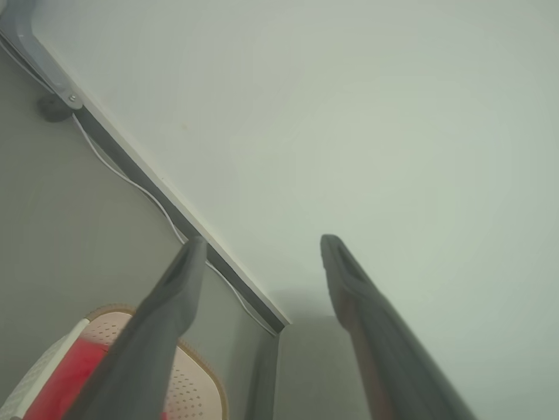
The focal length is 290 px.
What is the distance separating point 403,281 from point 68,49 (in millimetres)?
996

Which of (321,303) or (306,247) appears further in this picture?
(321,303)

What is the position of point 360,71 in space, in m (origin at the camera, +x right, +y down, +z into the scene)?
(0.155, -0.263, 0.559)

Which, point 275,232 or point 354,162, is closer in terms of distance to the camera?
point 354,162

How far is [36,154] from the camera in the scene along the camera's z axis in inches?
20.95

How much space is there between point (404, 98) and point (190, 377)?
649mm

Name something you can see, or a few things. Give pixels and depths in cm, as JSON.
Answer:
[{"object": "basket", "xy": [197, 392], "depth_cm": 47.2}, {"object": "clothing", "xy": [62, 380], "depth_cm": 34.3}]

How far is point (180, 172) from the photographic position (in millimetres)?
716

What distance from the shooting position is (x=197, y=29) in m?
0.548

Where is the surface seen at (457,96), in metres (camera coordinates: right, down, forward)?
(0.342, -0.219, 0.563)

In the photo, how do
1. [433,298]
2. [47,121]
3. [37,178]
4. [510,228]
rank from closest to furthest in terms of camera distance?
[37,178] → [47,121] → [510,228] → [433,298]

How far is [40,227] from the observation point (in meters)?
0.478

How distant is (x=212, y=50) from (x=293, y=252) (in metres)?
0.525

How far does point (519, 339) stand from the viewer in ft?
2.854

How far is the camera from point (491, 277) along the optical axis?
0.764 metres

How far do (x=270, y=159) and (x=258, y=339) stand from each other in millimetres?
567

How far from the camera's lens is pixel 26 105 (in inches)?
21.99

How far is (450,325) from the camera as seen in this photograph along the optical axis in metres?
0.878
